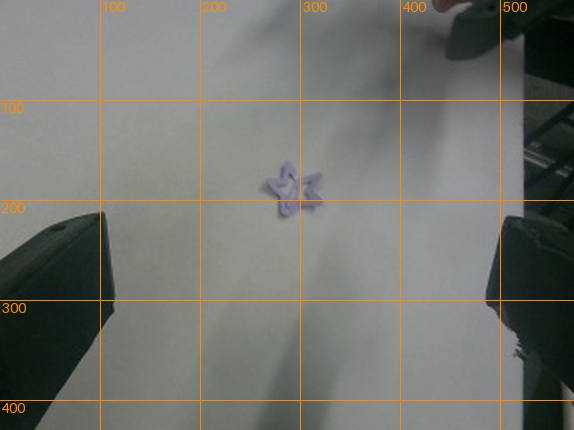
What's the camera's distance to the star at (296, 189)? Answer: It's roughly 18.9 centimeters from the lens.
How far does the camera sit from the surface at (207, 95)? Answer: 20.9 centimeters from the camera.
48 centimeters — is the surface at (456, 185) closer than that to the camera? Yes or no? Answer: yes
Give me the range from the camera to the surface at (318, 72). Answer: Roughly 23.8 centimeters.
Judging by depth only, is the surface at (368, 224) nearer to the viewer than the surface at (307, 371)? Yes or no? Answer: no
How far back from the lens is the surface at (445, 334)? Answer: It's 16.7 centimeters away.
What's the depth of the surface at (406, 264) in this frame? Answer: Roughly 18.0 centimeters from the viewpoint.
